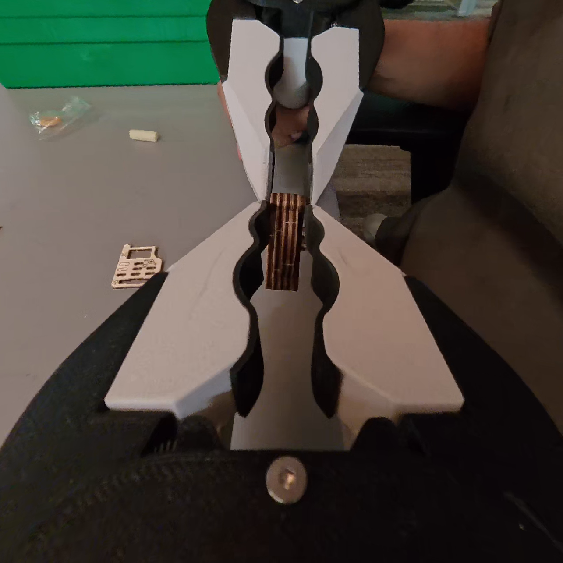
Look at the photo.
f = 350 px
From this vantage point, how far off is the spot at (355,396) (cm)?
7.1 cm
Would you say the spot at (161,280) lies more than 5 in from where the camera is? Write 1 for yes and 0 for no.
0
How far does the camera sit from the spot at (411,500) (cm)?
5.2 cm
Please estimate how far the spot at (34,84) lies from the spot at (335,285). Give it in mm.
501 mm
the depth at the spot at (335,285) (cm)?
9.4 cm
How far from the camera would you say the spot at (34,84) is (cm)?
40.8 cm
